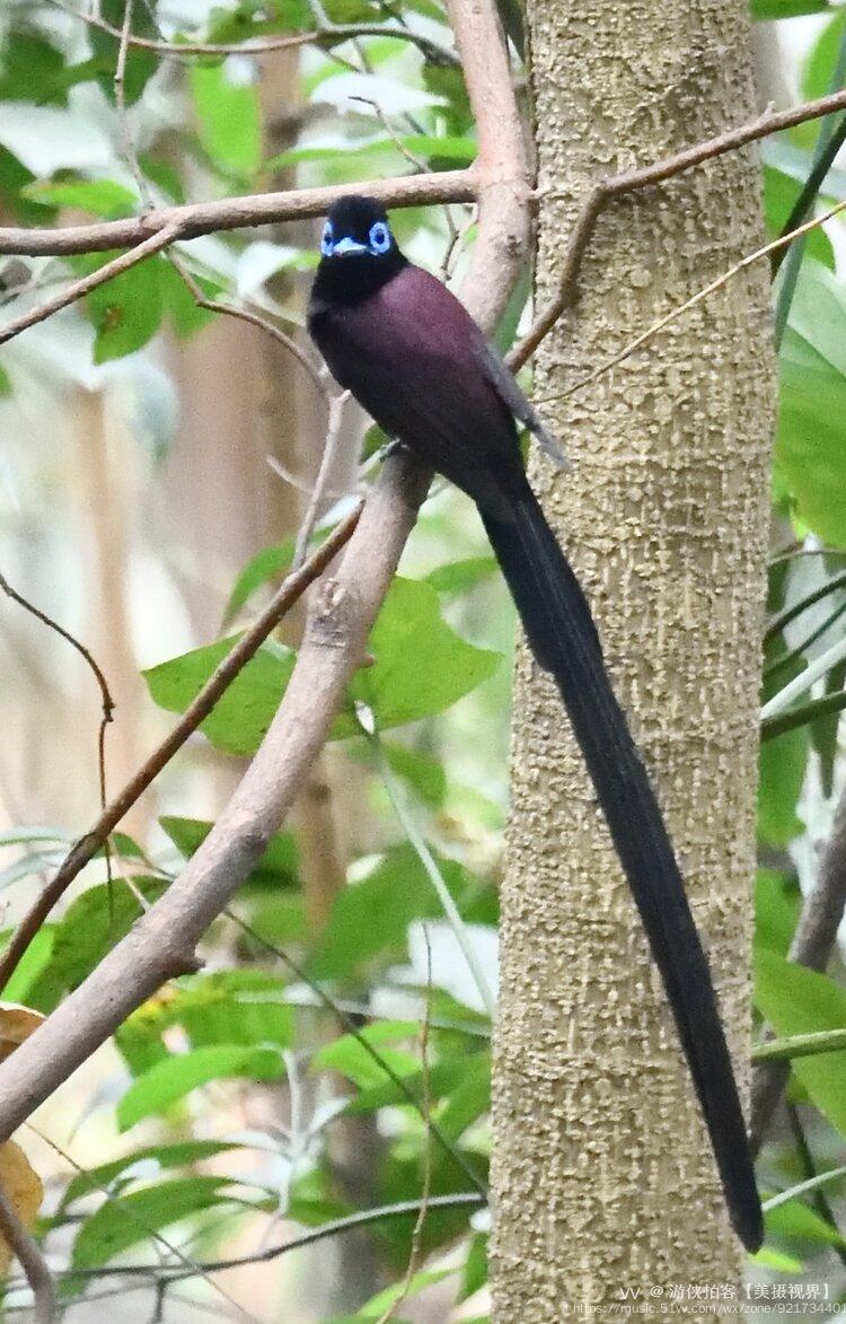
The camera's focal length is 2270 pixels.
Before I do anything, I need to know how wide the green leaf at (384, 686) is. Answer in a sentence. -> That'd be about 6.5 cm.
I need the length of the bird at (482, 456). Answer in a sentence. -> I make the bird at (482, 456) about 37.3 cm.
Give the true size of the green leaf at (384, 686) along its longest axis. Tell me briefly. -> Around 13.9 cm long.
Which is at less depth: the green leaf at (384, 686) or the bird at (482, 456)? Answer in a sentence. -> That would be the bird.
